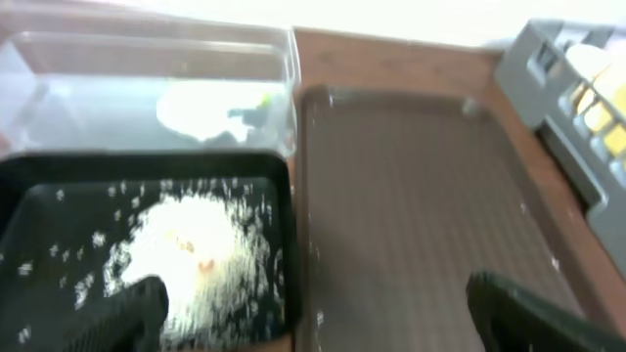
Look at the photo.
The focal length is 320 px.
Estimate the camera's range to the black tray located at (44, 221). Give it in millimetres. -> 297
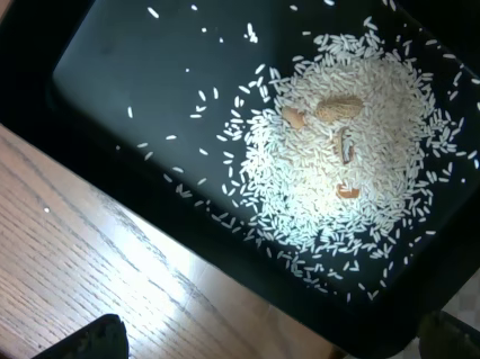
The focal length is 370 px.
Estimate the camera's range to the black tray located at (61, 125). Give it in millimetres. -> 214
